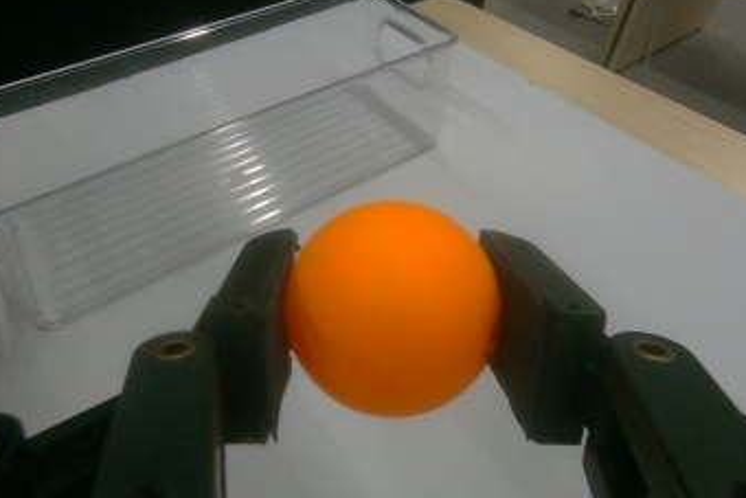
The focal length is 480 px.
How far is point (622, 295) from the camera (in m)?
0.238
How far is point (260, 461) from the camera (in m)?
0.188
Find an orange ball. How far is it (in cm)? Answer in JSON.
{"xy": [391, 310], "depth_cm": 7.2}
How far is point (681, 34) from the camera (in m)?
1.771
